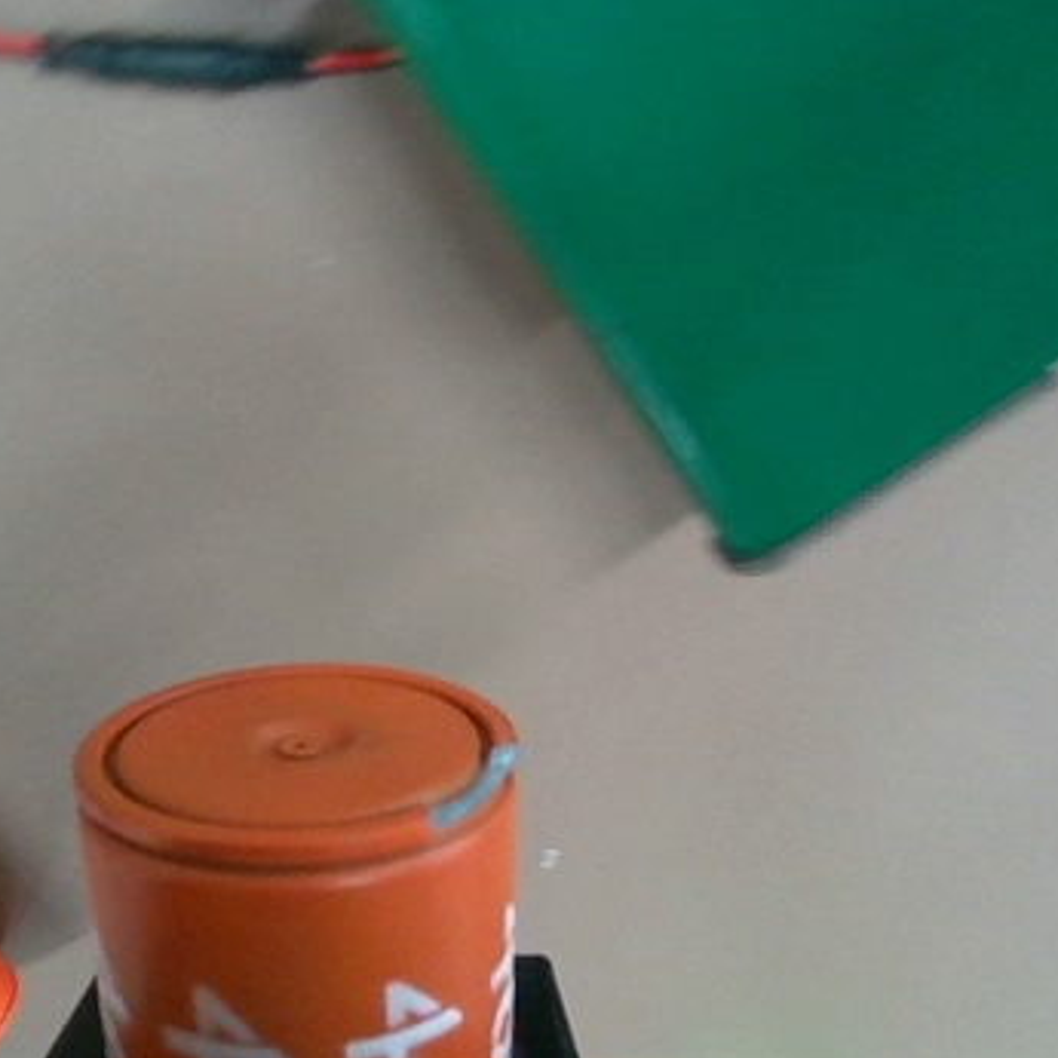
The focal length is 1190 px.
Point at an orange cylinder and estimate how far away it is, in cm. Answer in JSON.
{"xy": [292, 826], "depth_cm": 10.8}
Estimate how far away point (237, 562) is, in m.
0.327
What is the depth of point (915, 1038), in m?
0.457
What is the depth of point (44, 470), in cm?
30.8
